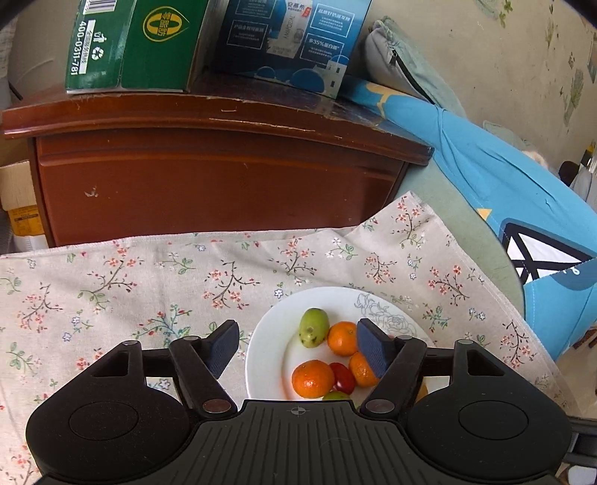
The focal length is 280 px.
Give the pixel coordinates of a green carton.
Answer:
[131, 45]

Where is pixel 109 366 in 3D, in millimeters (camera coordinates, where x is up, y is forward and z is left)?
(-37, 74, 65)

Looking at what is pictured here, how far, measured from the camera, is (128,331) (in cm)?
19.9

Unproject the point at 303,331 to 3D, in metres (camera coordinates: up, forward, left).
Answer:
(-0.064, 0.236, -0.003)

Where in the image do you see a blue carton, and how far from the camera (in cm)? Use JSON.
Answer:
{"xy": [291, 37], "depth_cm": 35.9}

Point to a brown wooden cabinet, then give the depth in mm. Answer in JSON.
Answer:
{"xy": [224, 179], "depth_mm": 268}

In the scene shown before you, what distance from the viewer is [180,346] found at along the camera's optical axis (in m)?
0.09

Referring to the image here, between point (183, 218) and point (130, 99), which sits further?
point (183, 218)

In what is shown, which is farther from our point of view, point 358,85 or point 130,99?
point 358,85

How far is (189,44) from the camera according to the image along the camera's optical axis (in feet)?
0.51

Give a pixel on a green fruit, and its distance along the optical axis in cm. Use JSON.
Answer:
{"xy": [314, 327], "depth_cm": 23.4}

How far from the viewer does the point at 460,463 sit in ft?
0.12

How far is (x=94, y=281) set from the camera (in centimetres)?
22.0

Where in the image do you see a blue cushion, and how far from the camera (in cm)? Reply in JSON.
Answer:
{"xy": [522, 194], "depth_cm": 22.4}

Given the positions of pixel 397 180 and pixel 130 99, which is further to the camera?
pixel 397 180

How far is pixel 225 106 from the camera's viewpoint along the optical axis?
7.91 inches

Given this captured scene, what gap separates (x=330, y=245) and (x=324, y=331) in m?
0.15

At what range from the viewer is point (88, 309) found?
0.645ft

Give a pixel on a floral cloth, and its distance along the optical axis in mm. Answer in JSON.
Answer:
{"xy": [112, 284], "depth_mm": 226}

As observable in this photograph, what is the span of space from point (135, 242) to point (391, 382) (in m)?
0.28

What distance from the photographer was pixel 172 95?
0.18 meters

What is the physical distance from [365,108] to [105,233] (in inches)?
17.67

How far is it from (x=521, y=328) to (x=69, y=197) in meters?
0.49
